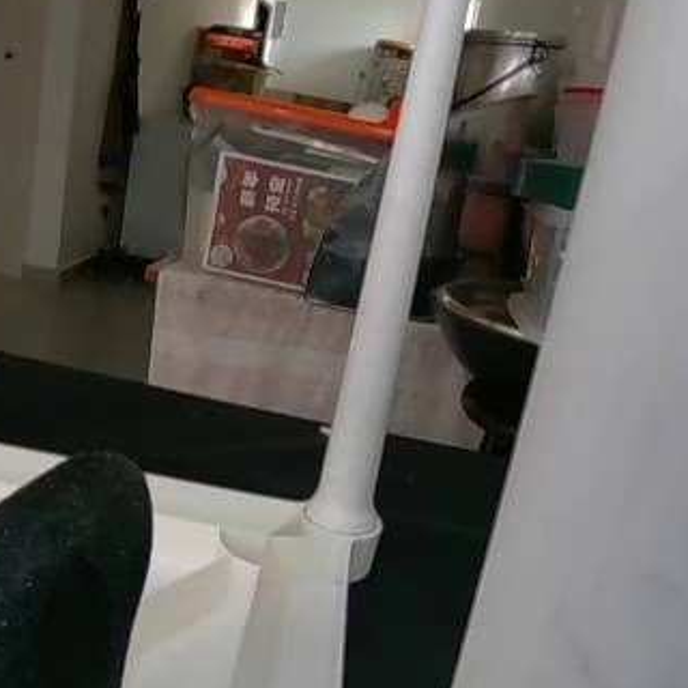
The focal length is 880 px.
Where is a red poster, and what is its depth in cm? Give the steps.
Pixel: (274, 207)
Edge pixels: (263, 280), (287, 164)
Apparent span = √((287 − 263)² + (280 − 164)²) = 118 px
Real span ≈ 18.3 cm
Depth = focal length × real span / apparent span = 880 × 18.3 / 118 = 136.5 cm
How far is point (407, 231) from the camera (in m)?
0.489
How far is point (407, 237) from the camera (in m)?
0.490
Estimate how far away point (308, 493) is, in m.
0.706
